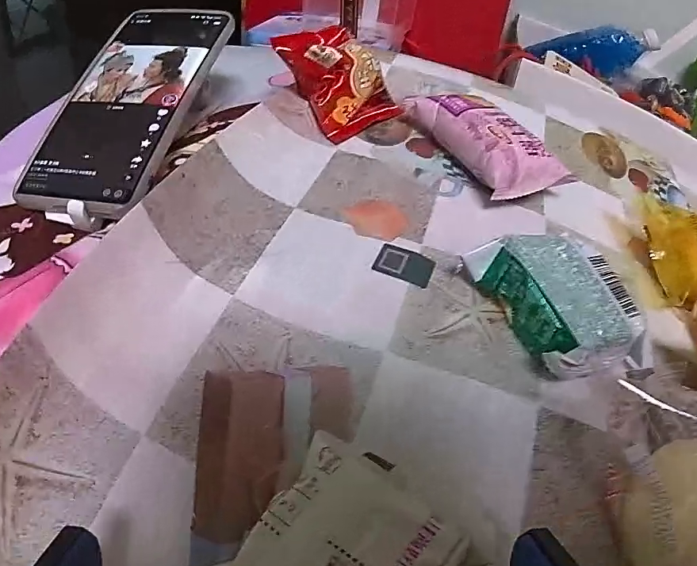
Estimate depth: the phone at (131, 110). 9 inches
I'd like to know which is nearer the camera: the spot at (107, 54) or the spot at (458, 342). the spot at (458, 342)
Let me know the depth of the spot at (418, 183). 10 inches
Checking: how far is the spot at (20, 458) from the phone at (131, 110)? 8 inches
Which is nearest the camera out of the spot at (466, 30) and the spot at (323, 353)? the spot at (323, 353)
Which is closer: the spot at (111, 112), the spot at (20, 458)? the spot at (20, 458)
